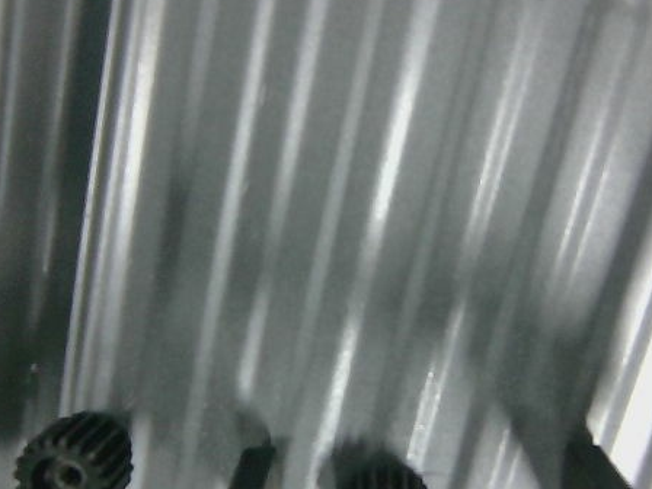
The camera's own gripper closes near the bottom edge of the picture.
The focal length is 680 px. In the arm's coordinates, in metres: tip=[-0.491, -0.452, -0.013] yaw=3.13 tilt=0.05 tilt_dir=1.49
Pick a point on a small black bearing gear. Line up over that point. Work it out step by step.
Small black bearing gear: at (73, 467)
Spot straight below the gripper: (419, 478)
Offset right in the picture ≈ -0.073 m
Offset up in the picture ≈ 0.014 m
Picture right, in the arm's axes = (cos(yaw), sin(yaw)) = (cos(3.13), sin(3.13)) = (-1.000, 0.012)
Picture up, in the arm's axes = (-sin(yaw), cos(yaw)) = (-0.012, -1.000)
Move = offset right × picture right + offset up × picture up = -0.073 × (-1.000, 0.012) + 0.014 × (-0.012, -1.000) = (0.073, -0.015) m
Goal = tip + move = (-0.491, -0.452) + (0.073, -0.015) = (-0.418, -0.467) m
Length of the move = √(0.073² + (-0.015)²) = 0.075 m
Lined up before the move (within 0.02 m)? 0.075 ≥ 0.02, so no
